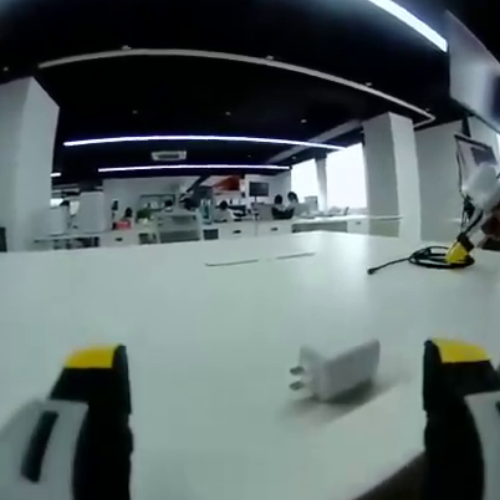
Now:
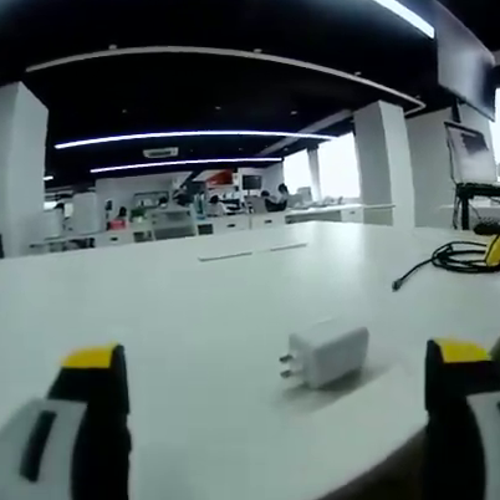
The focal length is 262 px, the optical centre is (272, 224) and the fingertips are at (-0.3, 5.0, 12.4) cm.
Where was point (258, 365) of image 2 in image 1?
[263, 373]
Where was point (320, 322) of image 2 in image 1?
[332, 334]
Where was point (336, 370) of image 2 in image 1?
[346, 382]
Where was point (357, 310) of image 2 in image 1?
[364, 320]
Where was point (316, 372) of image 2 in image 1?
[326, 384]
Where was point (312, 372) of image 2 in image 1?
[322, 384]
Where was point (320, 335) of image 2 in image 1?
[331, 347]
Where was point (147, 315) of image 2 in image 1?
[151, 318]
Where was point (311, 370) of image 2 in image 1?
[321, 382]
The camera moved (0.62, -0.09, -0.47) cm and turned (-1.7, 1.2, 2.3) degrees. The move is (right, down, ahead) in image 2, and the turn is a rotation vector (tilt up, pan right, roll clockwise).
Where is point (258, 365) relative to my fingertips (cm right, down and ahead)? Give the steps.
In image 1: (263, 373)
Lens distortion: too large to triangulate
Depth by eye: about 18.6 cm
Right of the camera: about -1.1 cm
Down from the camera: about 11.1 cm
From the fingertips = (right, down, depth) - fingertips = (-1.1, 11.1, 18.6) - (-0.3, 5.0, 12.4) = (-0.8, 6.1, 6.2) cm
Between the fingers? no
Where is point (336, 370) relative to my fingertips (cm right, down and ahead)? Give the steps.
In image 1: (346, 382)
Lens distortion: too large to triangulate
Depth by eye: about 15.0 cm
Right of the camera: about 4.2 cm
Down from the camera: about 9.6 cm
From the fingertips = (right, down, depth) - fingertips = (4.2, 9.6, 15.0) - (-0.3, 5.0, 12.4) = (4.5, 4.6, 2.6) cm
Between the fingers? no
